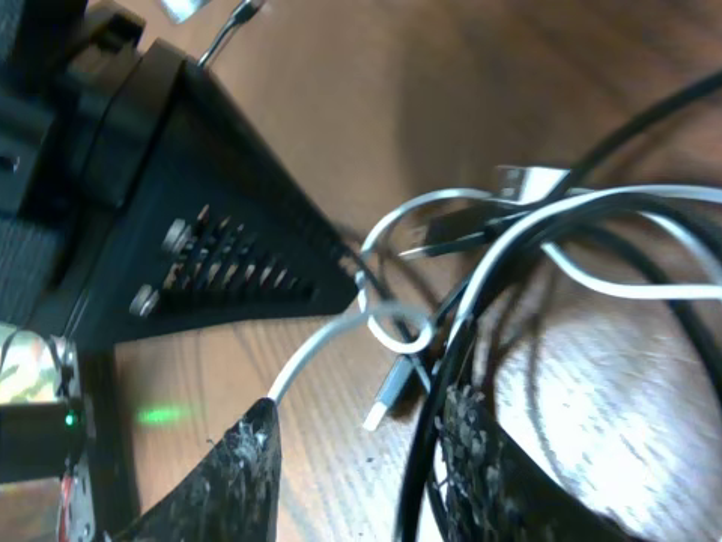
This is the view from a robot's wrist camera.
Input: Who's closer to the camera, point (45, 435) or point (352, 512)?
Output: Point (352, 512).
Input: Who's closer to the camera, point (161, 493) or point (480, 240)?
Output: Point (480, 240).
Input: Who's closer to the camera, point (536, 122) or point (318, 347)?
Output: Point (536, 122).
Input: depth of point (324, 405)
Output: That's 22.2 cm.
Input: Any idea how far point (324, 405) is from point (536, 122)?
Output: Close to 14.6 cm.
